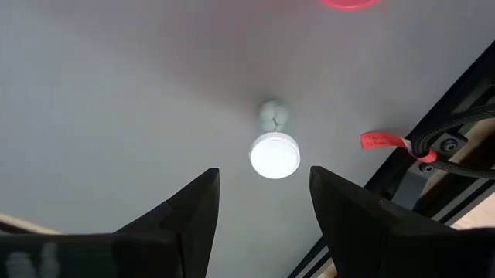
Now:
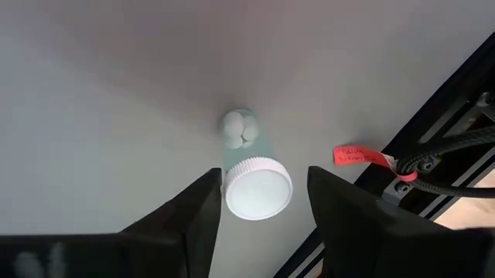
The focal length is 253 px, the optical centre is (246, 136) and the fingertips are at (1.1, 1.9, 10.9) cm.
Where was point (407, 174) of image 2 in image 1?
[424, 156]
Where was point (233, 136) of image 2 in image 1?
[267, 120]
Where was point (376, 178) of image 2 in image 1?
[401, 160]
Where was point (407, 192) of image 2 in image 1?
[433, 172]
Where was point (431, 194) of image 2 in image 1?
[464, 177]
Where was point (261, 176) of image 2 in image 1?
[275, 143]
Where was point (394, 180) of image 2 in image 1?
[415, 161]
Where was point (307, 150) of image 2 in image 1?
[334, 138]
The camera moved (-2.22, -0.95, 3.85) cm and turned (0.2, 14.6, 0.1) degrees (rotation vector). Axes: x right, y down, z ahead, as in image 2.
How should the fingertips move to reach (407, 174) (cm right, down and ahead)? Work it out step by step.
In image 1: (424, 156)
Lens distortion: small
Without the rotation = (424, 156) rotated by (-0.2, -14.6, -0.1) degrees = (341, 154)
Parallax in x = 341 − 407 = -66 px
Pixels from centre = 341 − 246 = 95 px
Depth = (focal length × move right − pixels from centre × move ahead) ÷ parallax = (253 × (-2.22) − 95 × 3.85) ÷ (-66) = (-561.66 − 365.75) ÷ (-66) = -927.41 ÷ (-66) = 14.1 cm
Right of the camera ≈ 9.1 cm
Down from the camera ≈ 2.2 cm
Offset = (right, down, depth) − fingertips = (9.1, 2.2, 14.1) − (1.1, 1.9, 10.9) = (8.0, 0.3, 3.2) cm
Would closing now pinch that exact spot? no
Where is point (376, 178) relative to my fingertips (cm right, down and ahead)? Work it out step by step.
In image 1: (401, 160)
Lens distortion: small
Without the rotation = (401, 160) rotated by (-0.2, -14.6, -0.1) degrees = (323, 158)
Parallax in x = 323 − 376 = -53 px
Pixels from centre = 323 − 246 = 77 px
Depth = (focal length × move right − pixels from centre × move ahead) ÷ parallax = (253 × (-2.22) − 77 × 3.85) ÷ (-53) = (-561.66 − 296.45) ÷ (-53) = -858.11 ÷ (-53) = 16.2 cm
Right of the camera = (x − centre x) × depth ÷ focal length = (376 − 246) × 16.2 ÷ 253 = 8.3 cm
Down from the camera = (y − centre y) × depth ÷ focal length = (178 − 136) × 16.2 ÷ 253 = 2.7 cm
Offset = (right, down, depth) − fingertips = (8.3, 2.7, 16.2) − (1.1, 1.9, 10.9) = (7.2, 0.8, 5.3) cm
Would closing now pinch that exact spot? no
